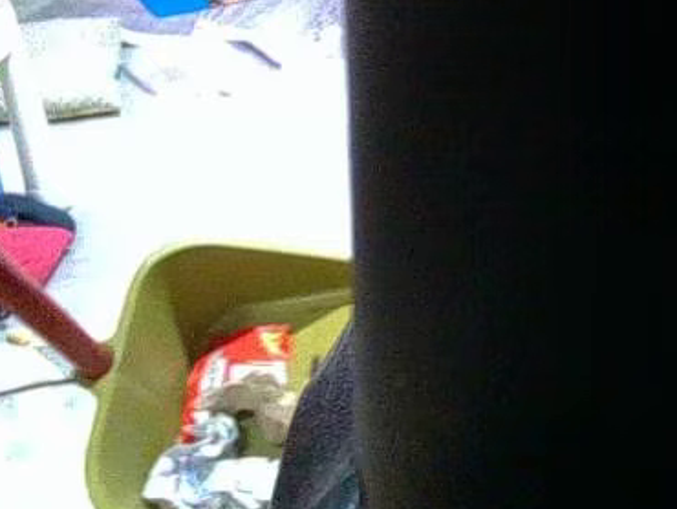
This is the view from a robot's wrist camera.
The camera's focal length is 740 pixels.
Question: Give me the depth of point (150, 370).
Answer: 24.0 in

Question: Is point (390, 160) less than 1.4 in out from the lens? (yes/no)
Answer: No

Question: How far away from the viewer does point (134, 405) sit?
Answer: 23.0 in

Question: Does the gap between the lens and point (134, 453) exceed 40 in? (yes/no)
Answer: No

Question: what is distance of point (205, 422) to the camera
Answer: 24.8 in

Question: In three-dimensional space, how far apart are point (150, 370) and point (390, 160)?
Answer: 22.8 in

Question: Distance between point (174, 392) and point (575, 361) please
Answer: 24.1 in

